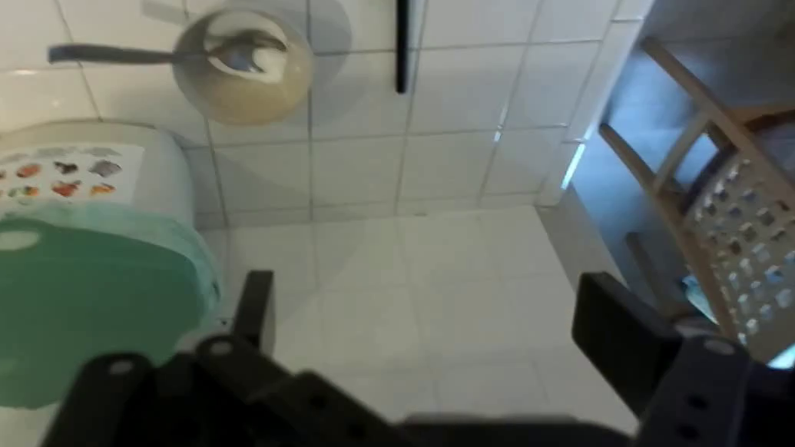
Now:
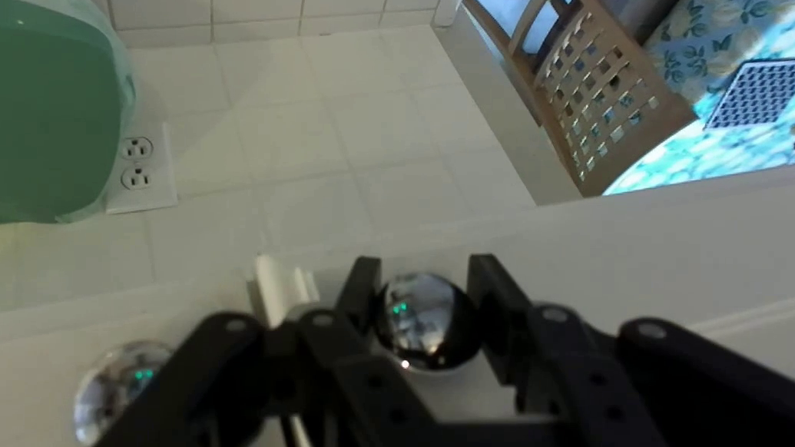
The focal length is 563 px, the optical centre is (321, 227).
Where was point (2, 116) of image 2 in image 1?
[100, 324]
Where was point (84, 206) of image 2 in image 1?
hidden
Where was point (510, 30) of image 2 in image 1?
[656, 164]
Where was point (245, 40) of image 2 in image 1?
[342, 219]
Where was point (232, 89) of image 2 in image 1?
[323, 270]
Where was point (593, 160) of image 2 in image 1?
[755, 324]
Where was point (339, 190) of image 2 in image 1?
[414, 388]
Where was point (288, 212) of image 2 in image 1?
hidden
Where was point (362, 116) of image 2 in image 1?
[449, 305]
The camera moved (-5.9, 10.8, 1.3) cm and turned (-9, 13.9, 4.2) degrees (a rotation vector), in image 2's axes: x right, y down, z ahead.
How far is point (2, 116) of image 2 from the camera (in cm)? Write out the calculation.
In image 1: (100, 324)
Lens distortion: small
Corrected for the turn = (100, 324) rotated by (9, -13.9, -4.2) degrees = (-66, 264)
Parallax in y = 264 - 116 = 148 px
Pixels from centre = 264 - 227 = 37 px
Depth = (focal length * move down - pixels from centre * move ahead) / parallax = (563 * 10.8 - 37 * 1.3) / 148 = (6080.4 - 48.1) / 148 = 6032.3 / 148 = 40.8 cm
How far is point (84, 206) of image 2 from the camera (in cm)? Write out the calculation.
In image 1: hidden, so can't triangulate
Depth ~ 50.6 cm
